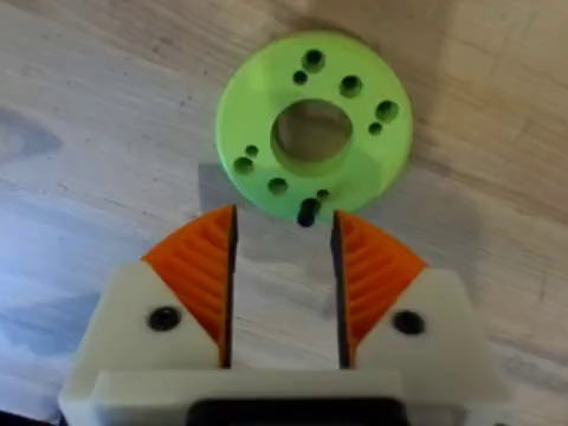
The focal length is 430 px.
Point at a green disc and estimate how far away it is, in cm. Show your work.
Location: (315, 66)
Edge pixels: (232, 181), (393, 73)
Apparent size = sqrt((393 - 232)^2 + (181 - 73)^2) = 194 px
Physical size ≈ 8.7 cm
Depth = focal length * physical size / apparent size = 430 * 8.7 / 194 = 19.3 cm
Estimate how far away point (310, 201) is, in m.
0.212
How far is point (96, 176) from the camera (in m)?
0.233
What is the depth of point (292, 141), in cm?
21.4
